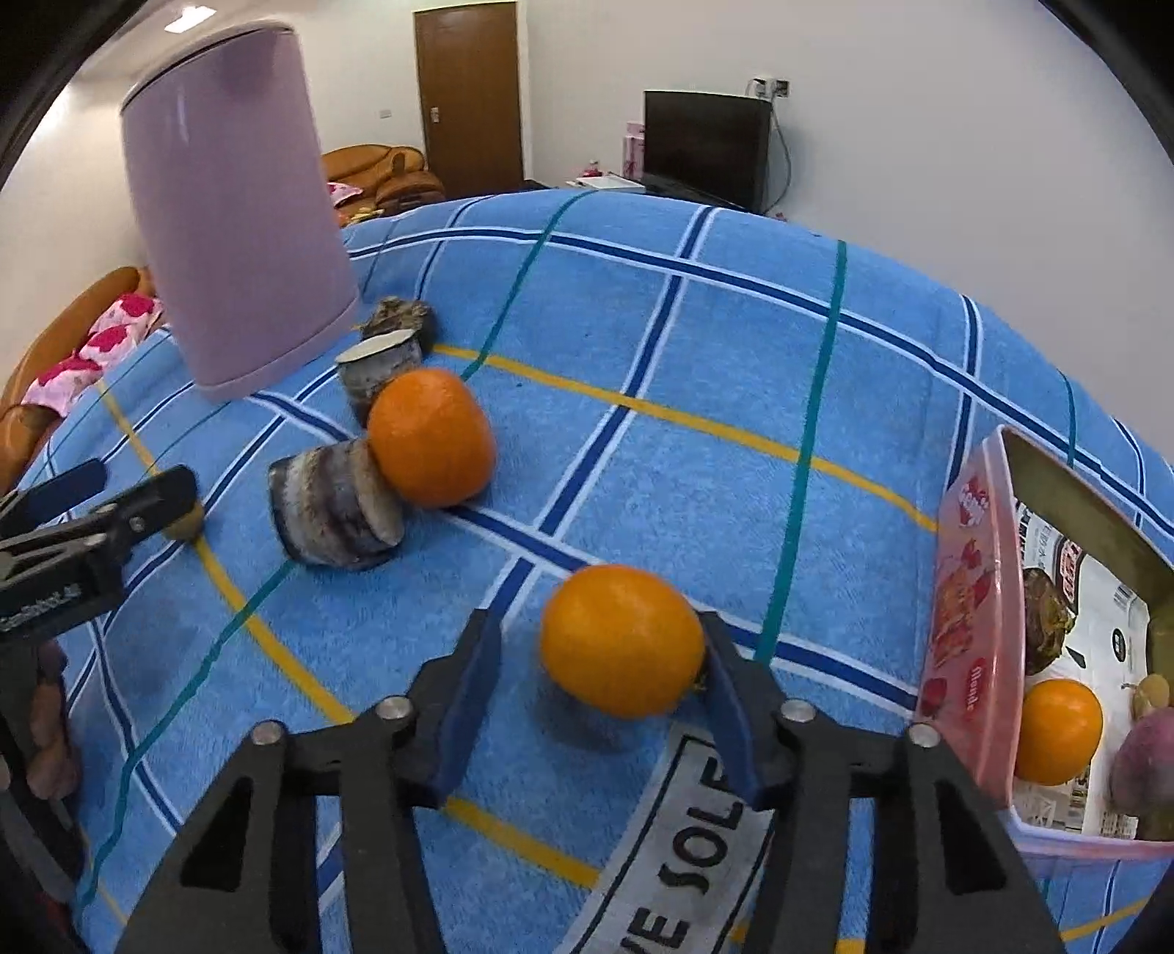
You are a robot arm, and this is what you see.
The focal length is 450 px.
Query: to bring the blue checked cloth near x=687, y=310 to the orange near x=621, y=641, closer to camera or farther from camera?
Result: closer
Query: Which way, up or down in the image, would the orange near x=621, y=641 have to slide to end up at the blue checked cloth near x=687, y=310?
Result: up
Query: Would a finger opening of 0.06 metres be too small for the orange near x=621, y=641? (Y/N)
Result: N
